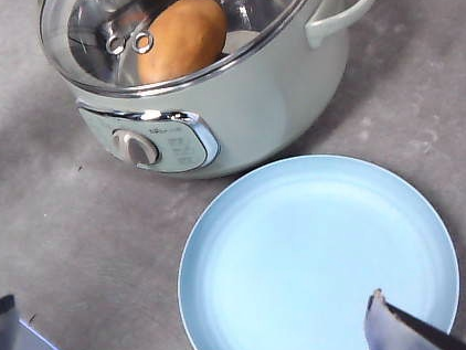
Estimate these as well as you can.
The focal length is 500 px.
Query: Making a two-panel strip of the lid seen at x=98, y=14 and the tan potato arranged as they are in the photo, which panel goes on the right, the tan potato or the lid?
Result: The tan potato.
Query: Viewing this image upside down (turned, not mirrored), which side of the lid is the tan potato on, right or left?
Result: Left.
